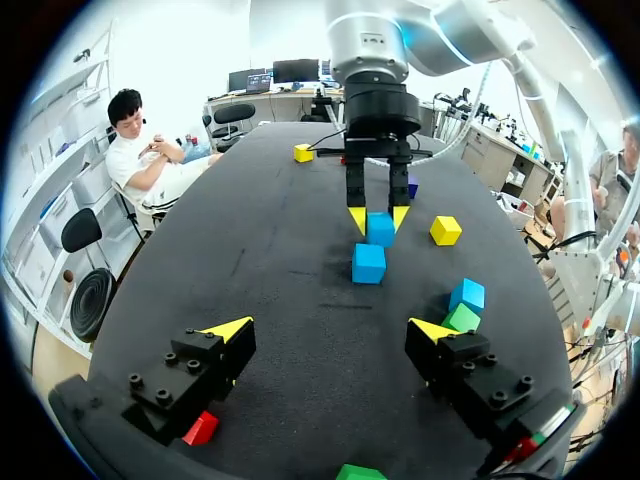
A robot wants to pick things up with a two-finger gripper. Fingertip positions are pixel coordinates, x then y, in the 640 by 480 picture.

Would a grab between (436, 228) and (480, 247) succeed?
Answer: No

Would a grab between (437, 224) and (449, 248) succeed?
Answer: Yes

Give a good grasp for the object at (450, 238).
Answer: [[422, 227], [462, 243]]

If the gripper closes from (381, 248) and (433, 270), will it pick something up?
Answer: No

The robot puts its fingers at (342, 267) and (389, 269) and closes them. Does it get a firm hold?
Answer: Yes

